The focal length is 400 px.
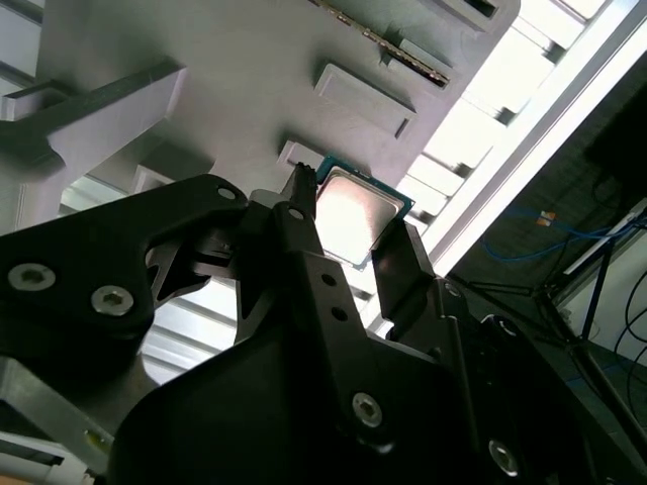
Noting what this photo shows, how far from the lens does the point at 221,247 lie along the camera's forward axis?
11.1 centimetres

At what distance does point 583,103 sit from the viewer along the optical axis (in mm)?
232

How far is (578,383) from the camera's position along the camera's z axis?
5.345 feet

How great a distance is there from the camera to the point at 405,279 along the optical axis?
0.137 meters

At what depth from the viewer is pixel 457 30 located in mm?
208

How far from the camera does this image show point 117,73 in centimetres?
22.5

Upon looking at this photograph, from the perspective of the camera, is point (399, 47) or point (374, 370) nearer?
point (374, 370)

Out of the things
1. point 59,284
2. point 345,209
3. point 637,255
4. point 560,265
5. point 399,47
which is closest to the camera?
point 59,284

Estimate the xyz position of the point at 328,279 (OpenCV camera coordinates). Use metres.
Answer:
(0.001, 0.009, 0.093)

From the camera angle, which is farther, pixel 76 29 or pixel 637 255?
pixel 637 255

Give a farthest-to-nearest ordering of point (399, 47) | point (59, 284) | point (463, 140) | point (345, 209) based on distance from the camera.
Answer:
point (463, 140), point (399, 47), point (345, 209), point (59, 284)

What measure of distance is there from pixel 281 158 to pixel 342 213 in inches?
3.87

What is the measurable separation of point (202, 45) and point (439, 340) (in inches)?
7.81

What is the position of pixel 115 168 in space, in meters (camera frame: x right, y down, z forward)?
(-0.134, -0.046, 0.258)

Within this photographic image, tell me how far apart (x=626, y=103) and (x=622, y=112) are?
24mm

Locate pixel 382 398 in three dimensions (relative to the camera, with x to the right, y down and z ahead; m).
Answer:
(0.010, 0.027, 0.068)

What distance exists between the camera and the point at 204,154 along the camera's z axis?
0.249 m

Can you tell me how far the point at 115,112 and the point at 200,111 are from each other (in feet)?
0.253

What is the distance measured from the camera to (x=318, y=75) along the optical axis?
0.729 feet

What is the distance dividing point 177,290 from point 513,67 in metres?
0.217

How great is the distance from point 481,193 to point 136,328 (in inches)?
9.68

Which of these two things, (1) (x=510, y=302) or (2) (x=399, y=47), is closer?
(2) (x=399, y=47)

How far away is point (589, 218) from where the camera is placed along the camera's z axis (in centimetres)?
122.2
